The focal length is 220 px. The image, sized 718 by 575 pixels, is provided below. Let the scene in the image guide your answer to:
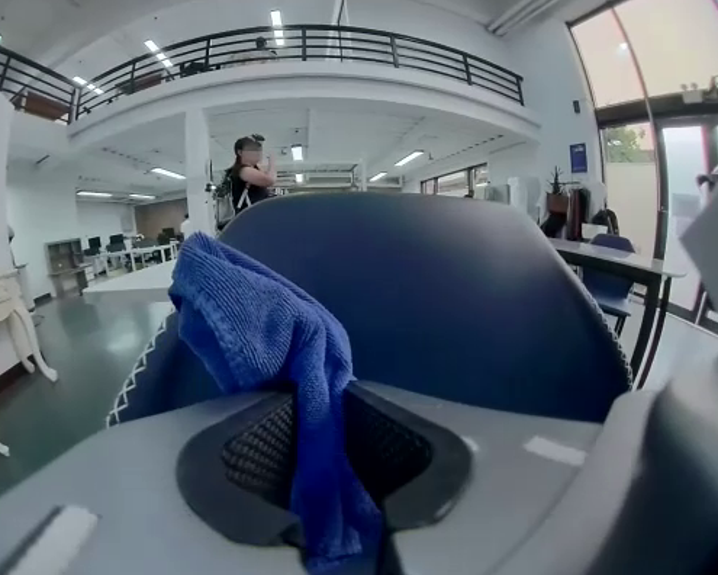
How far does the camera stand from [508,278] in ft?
0.470

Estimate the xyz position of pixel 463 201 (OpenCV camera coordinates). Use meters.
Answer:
(0.080, -0.064, 0.154)

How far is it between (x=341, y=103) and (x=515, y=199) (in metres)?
3.431

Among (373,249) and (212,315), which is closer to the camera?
(212,315)

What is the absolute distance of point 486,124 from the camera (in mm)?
2792

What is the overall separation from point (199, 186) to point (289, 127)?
7.143 ft

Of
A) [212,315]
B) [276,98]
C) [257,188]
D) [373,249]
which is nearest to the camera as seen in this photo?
[212,315]

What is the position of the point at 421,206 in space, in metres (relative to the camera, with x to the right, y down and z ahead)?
(0.042, -0.053, 0.140)

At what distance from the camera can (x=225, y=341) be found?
65 mm

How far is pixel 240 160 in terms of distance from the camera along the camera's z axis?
1330mm

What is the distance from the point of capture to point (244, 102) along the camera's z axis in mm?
1879

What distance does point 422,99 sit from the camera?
2.358m

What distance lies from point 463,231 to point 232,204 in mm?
1563

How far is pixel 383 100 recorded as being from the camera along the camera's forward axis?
2264 mm

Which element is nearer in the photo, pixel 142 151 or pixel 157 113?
pixel 157 113

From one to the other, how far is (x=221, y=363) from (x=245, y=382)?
0.012m

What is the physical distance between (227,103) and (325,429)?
319.7 centimetres

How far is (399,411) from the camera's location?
7.5 cm

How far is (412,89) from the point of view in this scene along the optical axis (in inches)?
89.73

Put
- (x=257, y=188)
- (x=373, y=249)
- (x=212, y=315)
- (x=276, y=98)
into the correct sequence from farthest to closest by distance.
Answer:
(x=276, y=98), (x=257, y=188), (x=373, y=249), (x=212, y=315)

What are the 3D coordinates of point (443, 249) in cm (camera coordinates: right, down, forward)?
(5.4, -2.4, 13.6)

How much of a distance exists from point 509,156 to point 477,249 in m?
5.353

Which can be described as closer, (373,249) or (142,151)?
(373,249)
